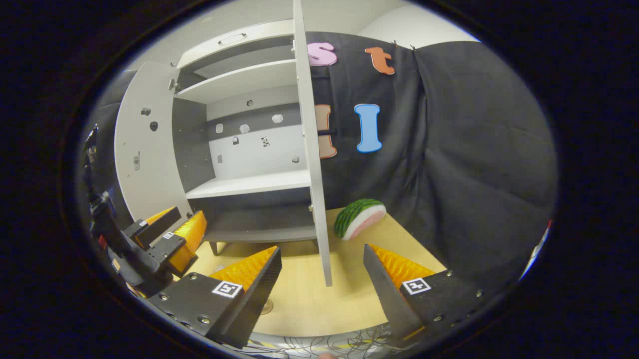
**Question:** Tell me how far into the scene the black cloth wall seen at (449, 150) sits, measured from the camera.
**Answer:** 24.7 inches

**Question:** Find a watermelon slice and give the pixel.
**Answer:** (359, 218)

